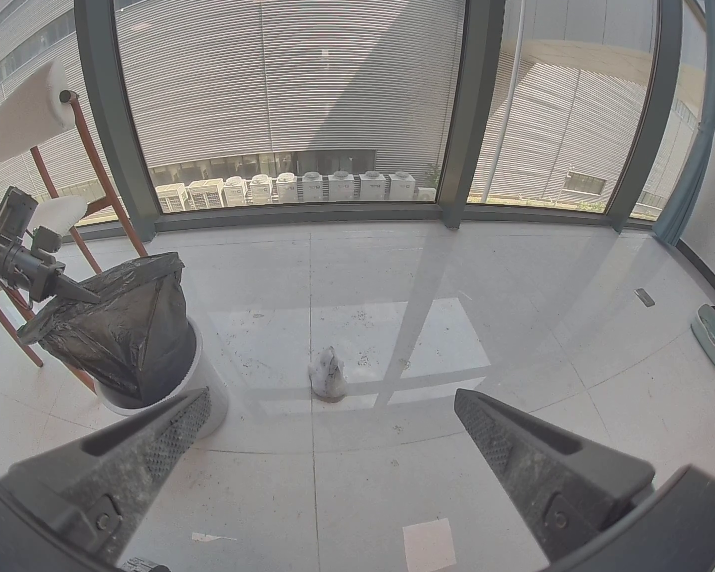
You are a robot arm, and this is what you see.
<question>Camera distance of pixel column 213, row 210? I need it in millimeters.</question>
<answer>Estimated at 1095mm.</answer>
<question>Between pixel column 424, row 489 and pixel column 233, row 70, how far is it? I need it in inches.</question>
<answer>Around 54.9in, point to point.</answer>
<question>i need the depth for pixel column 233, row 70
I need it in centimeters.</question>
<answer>71.2cm from the camera.</answer>
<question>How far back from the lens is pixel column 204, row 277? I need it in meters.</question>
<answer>0.853m from the camera.</answer>
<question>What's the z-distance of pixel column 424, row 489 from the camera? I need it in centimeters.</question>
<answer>Close to 45.2cm.</answer>
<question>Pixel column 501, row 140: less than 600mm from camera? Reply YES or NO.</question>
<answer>NO</answer>
